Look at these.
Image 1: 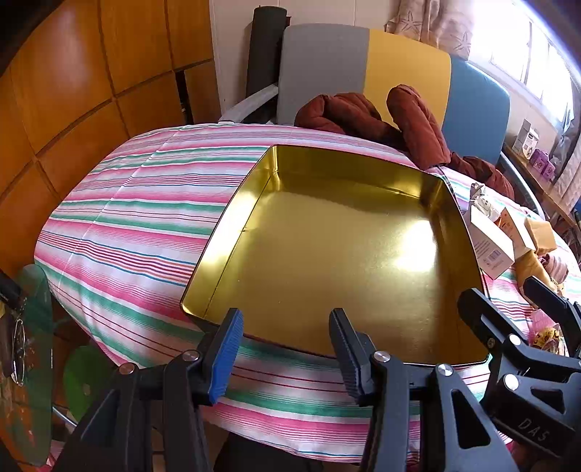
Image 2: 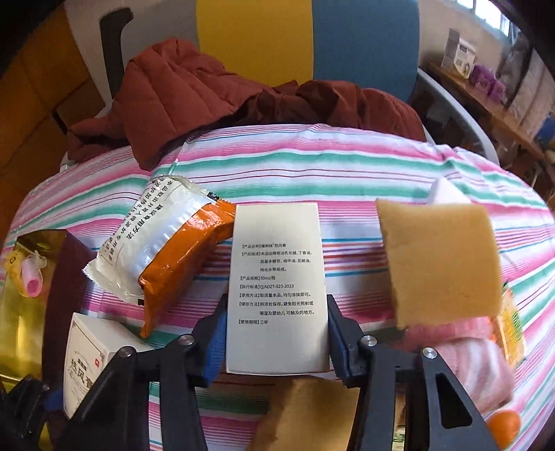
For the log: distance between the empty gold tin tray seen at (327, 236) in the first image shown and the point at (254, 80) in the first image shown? approx. 1009 millimeters
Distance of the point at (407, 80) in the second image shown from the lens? approx. 457 millimeters
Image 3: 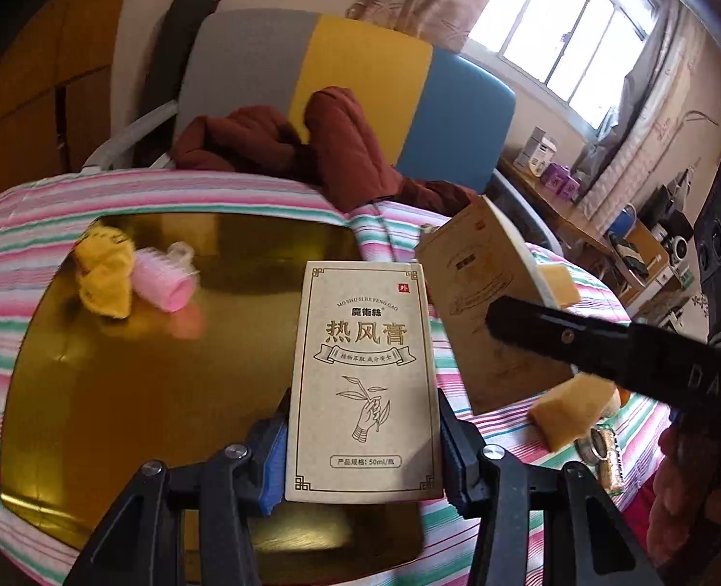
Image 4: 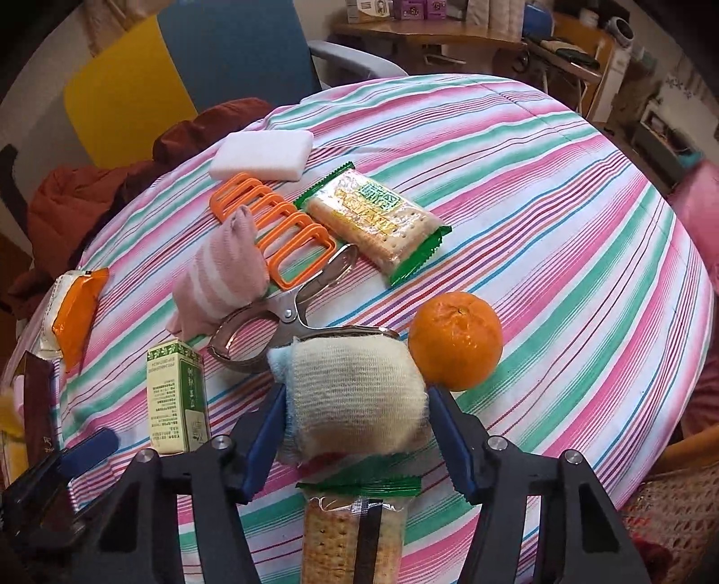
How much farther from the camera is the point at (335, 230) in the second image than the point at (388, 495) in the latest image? 60 millimeters
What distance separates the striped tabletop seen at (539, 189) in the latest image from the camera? approx. 190 millimeters
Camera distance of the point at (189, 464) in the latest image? approx. 61 millimeters
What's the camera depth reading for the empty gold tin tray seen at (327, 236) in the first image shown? approx. 258 millimeters
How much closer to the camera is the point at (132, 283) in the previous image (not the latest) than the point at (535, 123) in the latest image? 45 millimeters
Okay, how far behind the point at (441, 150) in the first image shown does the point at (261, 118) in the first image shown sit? approx. 566 millimeters
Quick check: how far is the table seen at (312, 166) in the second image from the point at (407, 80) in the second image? approx. 670 millimeters
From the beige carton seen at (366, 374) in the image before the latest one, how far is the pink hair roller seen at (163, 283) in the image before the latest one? approx. 185 millimeters
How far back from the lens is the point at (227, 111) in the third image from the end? approx. 248 millimeters
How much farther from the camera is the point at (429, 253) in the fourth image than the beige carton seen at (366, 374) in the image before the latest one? 65 millimeters
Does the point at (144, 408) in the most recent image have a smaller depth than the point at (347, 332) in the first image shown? no
